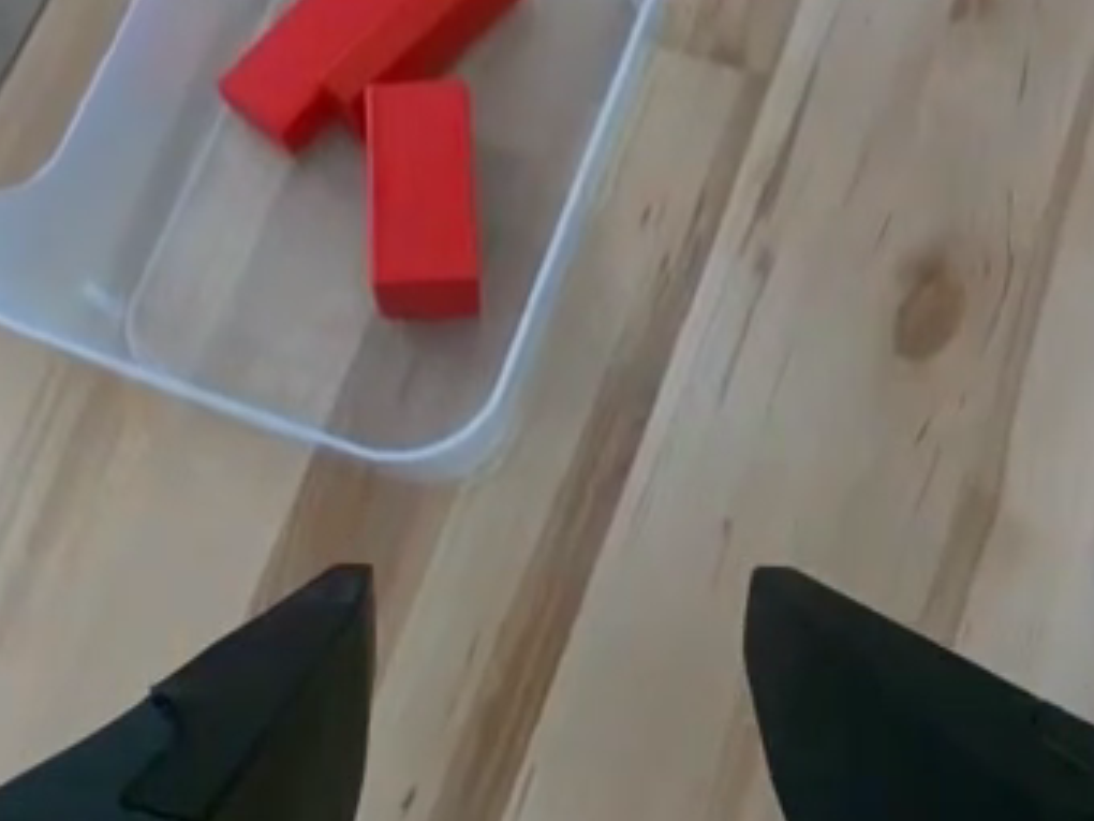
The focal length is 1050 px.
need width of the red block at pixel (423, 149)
2.9 cm.
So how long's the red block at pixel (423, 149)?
6.6 cm.
